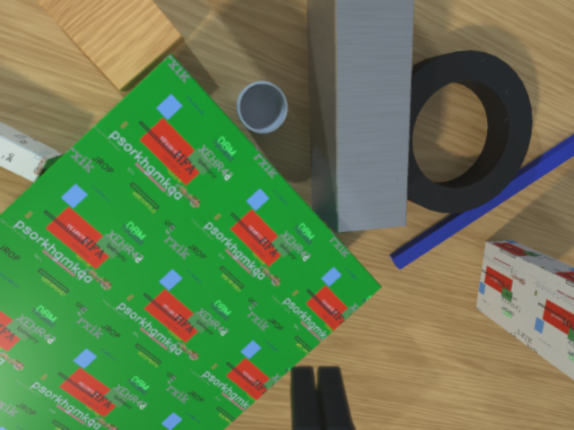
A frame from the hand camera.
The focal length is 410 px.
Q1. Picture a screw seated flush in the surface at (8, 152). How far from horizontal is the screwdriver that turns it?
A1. Approx. 90°

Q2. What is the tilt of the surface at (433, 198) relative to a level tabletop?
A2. Approx. 0°

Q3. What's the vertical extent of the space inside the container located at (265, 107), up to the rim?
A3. Approx. 1.0 inches

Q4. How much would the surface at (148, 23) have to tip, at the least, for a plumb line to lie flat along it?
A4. Approx. 90°

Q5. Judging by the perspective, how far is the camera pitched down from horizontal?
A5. Approx. 72°

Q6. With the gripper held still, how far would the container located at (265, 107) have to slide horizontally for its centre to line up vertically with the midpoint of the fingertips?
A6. Approx. 2.8 inches

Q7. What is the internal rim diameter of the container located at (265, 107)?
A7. Approx. 1.1 inches

